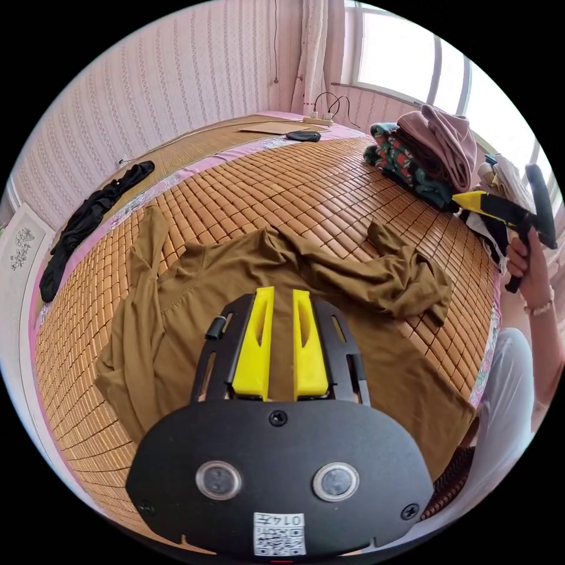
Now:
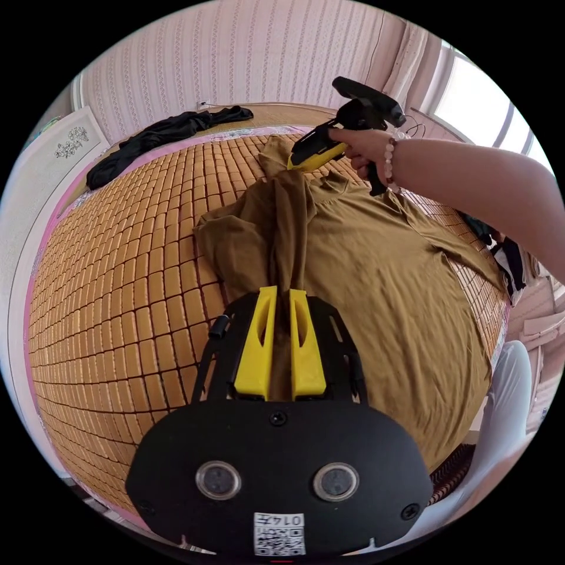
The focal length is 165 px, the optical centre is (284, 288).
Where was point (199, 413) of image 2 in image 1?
on the gripper
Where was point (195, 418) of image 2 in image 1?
on the gripper
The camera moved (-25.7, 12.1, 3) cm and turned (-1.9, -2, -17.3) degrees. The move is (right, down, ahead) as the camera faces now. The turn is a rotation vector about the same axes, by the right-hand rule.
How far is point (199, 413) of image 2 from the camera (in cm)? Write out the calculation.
Match in image 1: it moves with the camera, so can't triangulate
Depth by eye ≈ 4.4 cm
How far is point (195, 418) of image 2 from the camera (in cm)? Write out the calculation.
Match in image 1: it moves with the camera, so can't triangulate
Depth by eye ≈ 4.2 cm
